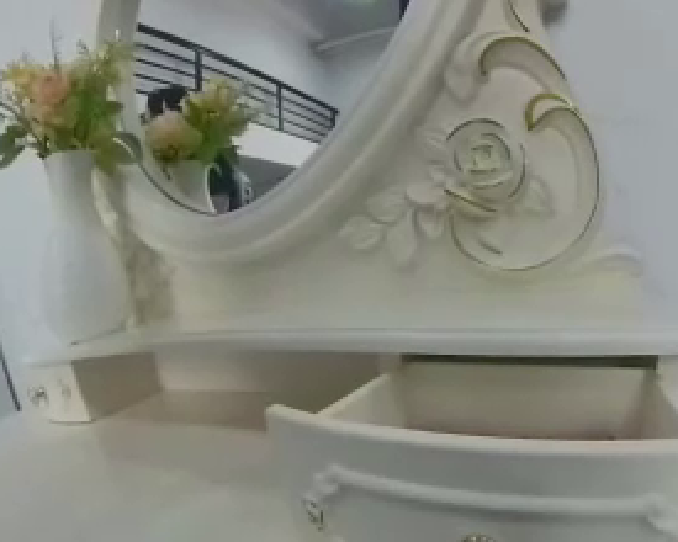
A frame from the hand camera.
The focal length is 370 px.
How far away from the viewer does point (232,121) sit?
21.4 in
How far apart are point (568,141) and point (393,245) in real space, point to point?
6.1 in
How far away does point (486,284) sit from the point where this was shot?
10.8 in
